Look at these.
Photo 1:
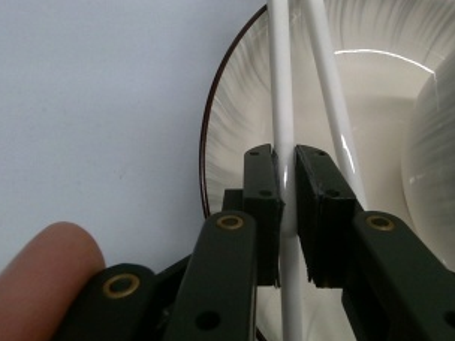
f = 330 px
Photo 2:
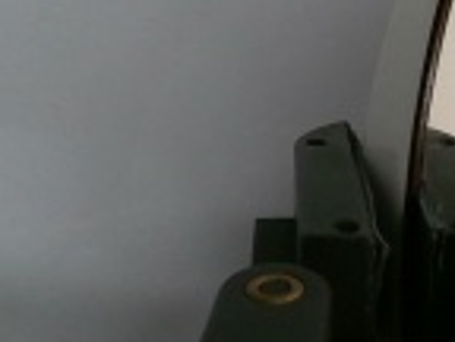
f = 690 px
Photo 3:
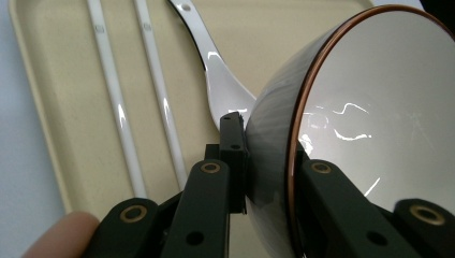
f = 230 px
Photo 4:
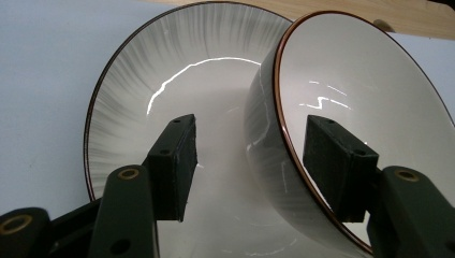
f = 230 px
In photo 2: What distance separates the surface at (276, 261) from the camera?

8.6 centimeters.

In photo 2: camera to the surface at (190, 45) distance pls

14.0 centimeters.

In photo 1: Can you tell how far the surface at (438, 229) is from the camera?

9.0 centimeters.

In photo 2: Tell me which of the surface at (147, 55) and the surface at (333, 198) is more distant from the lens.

The surface at (147, 55).

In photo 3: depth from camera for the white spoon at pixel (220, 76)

16.9 centimeters.

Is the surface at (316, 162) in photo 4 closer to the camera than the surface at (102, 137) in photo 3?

Yes.

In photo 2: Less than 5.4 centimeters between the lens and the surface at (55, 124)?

No.

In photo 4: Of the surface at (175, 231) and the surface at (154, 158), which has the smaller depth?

The surface at (154, 158).

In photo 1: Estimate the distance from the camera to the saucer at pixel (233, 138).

11.9 centimeters.

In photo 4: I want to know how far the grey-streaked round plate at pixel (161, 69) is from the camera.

13.5 centimeters.

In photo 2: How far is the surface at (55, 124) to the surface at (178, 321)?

4.3 centimeters.

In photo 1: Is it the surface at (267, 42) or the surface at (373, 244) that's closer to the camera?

The surface at (373, 244).

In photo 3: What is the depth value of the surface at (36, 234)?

11.2 centimeters.

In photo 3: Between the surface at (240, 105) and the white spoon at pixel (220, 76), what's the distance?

2.7 centimeters.

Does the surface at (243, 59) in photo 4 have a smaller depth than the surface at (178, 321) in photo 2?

No.

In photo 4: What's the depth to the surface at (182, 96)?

14.2 centimeters.

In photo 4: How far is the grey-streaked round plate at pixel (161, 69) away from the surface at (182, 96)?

2.0 centimeters.

